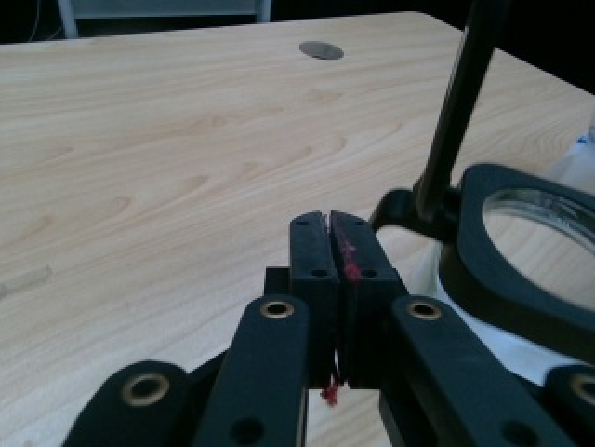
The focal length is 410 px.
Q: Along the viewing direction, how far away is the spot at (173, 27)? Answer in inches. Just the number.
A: 61.4
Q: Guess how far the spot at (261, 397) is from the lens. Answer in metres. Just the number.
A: 0.052
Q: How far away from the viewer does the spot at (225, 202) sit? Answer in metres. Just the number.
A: 0.246
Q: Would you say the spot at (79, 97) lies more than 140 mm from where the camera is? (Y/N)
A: Y.
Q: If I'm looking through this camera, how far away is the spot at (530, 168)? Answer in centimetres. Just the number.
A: 32.9
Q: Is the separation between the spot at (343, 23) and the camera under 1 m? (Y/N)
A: Y.
